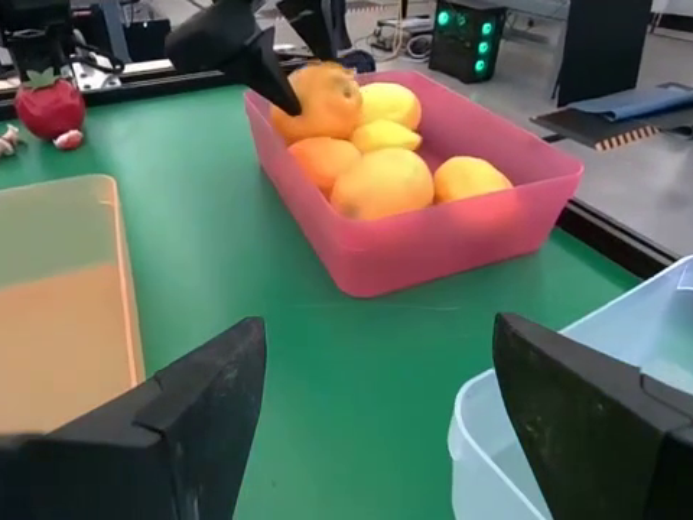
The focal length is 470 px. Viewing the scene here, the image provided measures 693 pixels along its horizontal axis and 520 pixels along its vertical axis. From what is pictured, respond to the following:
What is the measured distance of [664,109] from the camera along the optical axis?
2.852 m

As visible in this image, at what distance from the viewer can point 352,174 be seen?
12.87 inches

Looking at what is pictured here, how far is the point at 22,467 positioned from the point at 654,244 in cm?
38.8

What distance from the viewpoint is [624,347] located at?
0.849 ft

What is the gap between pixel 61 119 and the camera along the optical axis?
483 millimetres

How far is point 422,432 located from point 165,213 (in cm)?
28.0

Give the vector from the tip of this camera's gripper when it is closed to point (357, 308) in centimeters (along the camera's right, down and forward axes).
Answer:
(0.0, 1.3, 19.7)

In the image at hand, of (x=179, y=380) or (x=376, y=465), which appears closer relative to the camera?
(x=179, y=380)

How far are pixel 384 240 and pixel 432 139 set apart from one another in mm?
236

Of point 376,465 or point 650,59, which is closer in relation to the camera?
point 376,465

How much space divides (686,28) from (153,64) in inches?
196.10

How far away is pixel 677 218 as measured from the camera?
1.996m

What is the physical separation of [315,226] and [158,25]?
221.7 cm

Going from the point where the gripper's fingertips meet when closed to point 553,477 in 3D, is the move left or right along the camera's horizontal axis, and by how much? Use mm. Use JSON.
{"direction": "right", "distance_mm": 30}

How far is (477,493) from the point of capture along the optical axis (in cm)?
19.1

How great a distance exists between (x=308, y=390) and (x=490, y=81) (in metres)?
3.569

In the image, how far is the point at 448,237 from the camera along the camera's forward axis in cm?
30.2

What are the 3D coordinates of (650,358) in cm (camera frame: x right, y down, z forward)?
(17.3, 5.6, 27.2)

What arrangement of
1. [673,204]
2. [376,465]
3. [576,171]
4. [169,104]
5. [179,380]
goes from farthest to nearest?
[673,204] → [169,104] → [576,171] → [376,465] → [179,380]

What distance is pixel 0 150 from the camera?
463 millimetres

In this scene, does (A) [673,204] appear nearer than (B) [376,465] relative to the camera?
No

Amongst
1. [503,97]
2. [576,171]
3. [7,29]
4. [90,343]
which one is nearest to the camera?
[90,343]

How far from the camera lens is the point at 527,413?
9.2 cm

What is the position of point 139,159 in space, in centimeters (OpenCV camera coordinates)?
(-21.4, -10.4, 47.3)

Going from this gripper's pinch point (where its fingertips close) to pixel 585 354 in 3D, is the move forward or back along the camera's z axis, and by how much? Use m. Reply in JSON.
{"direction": "back", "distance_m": 0.027}

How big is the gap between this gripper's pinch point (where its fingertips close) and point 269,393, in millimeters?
161

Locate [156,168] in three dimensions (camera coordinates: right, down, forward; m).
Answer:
(-0.189, -0.091, 0.457)
